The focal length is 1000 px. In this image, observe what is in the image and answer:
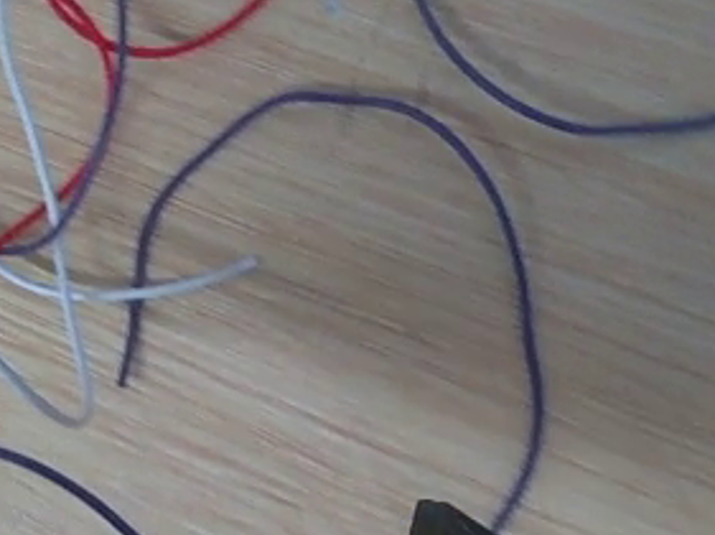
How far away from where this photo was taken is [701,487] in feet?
0.608

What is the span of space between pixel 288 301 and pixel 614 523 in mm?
74

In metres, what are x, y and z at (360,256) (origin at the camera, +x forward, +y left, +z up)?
(0.195, 0.001, 0.003)

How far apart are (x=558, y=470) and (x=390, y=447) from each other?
31mm

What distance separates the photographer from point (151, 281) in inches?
7.84

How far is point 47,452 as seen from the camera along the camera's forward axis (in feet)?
0.651

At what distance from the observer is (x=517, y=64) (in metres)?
0.195

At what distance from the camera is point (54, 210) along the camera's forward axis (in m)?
0.202

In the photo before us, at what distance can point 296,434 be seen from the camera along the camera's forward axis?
0.193 meters

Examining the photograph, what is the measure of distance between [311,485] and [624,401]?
60 mm

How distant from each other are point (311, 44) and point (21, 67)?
6.1cm

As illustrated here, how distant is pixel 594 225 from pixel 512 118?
2.5 cm

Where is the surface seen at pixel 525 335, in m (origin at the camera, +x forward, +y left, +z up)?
(0.190, -0.030, -0.012)

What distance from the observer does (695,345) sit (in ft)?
0.616

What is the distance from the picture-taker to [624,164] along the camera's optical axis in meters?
0.192

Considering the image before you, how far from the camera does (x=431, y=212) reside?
195 mm

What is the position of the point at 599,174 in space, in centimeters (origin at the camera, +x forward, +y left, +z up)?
(19.2, -4.3, 1.7)

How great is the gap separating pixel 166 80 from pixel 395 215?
2.11 inches
